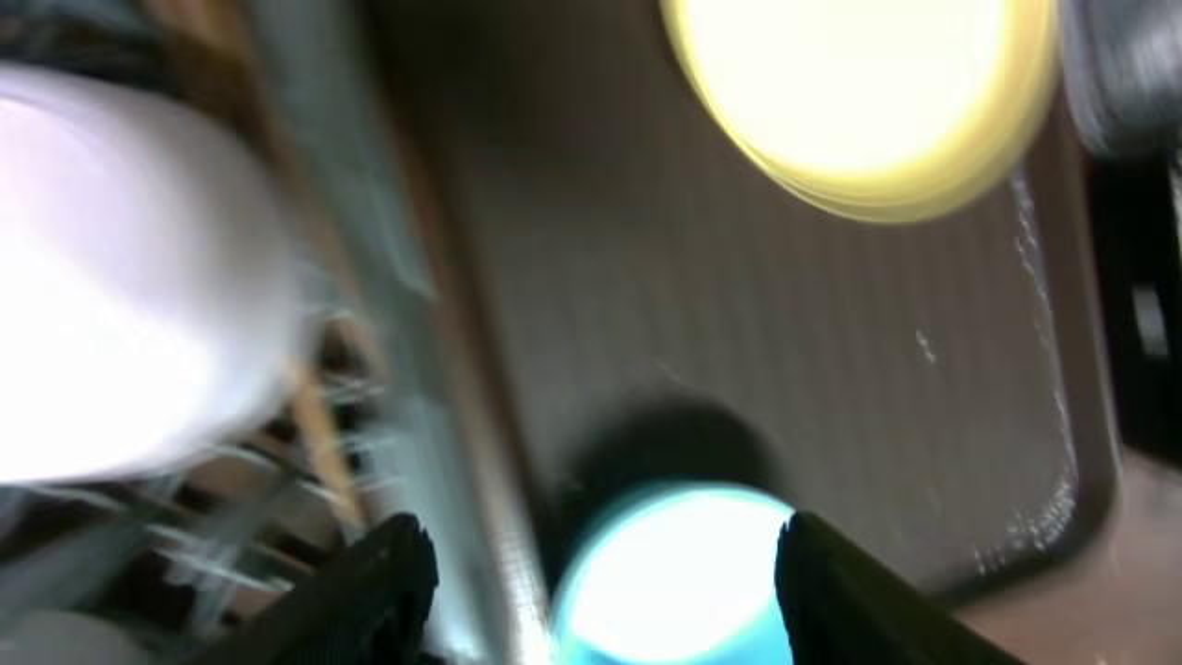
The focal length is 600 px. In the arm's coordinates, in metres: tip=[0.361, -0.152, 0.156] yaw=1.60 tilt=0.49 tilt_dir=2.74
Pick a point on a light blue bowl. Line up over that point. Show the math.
Light blue bowl: at (667, 590)
Spot straight below the gripper: (509, 408)
Offset right in the image ≈ 0.072 m
Offset up in the image ≈ -0.084 m
Image right, in the arm's axes = (cos(yaw), sin(yaw)) = (cos(1.60), sin(1.60)) = (-0.029, 1.000)
Image up, in the arm's axes = (-sin(yaw), cos(yaw)) = (-1.000, -0.029)
Move = offset right × image right + offset up × image up = 0.072 × (-0.029, 1.000) + (-0.084) × (-1.000, -0.029) = (0.082, 0.074) m
Target = tip + move = (0.361, -0.152) + (0.082, 0.074) = (0.443, -0.078) m
Distance to move = √(0.082² + 0.074²) = 0.110 m
Lined up already (within 0.02 m)? 0.110 ≥ 0.02, so no
